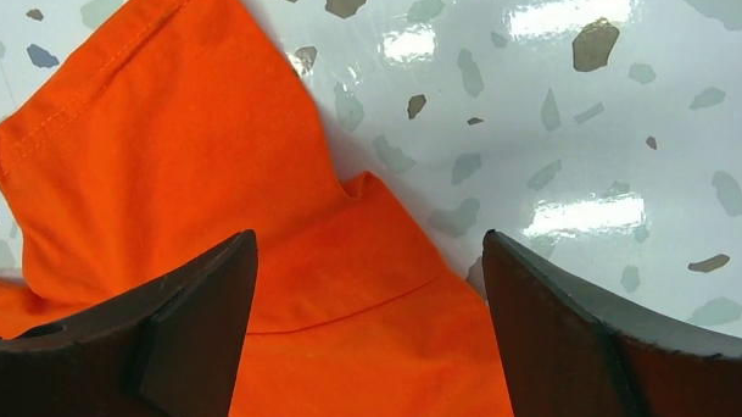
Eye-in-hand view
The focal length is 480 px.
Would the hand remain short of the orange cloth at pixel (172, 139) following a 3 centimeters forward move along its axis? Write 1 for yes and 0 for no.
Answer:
1
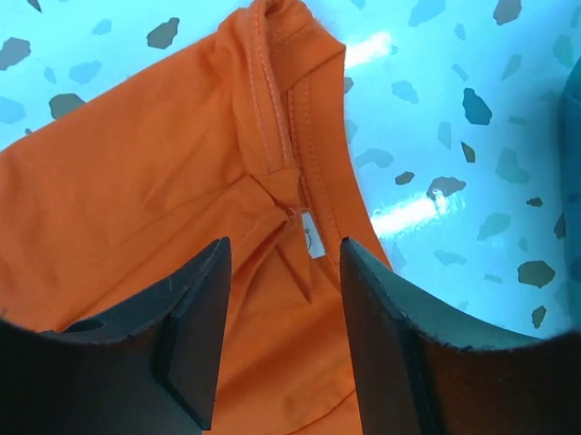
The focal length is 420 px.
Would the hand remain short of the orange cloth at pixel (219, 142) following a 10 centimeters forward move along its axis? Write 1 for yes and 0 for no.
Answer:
0
